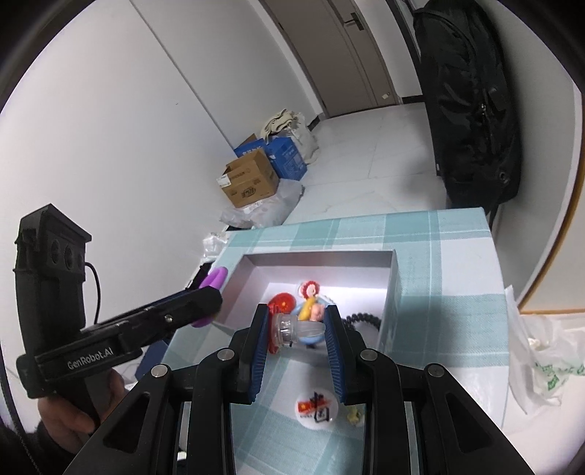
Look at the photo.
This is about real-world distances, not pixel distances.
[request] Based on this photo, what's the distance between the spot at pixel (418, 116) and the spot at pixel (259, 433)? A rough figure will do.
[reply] ~210 centimetres
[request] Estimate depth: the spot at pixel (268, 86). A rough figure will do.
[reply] ~152 centimetres
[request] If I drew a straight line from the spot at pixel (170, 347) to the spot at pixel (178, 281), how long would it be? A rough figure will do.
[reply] ~83 centimetres
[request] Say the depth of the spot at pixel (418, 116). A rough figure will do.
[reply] ~143 centimetres
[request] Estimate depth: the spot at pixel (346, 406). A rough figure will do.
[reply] ~16 centimetres
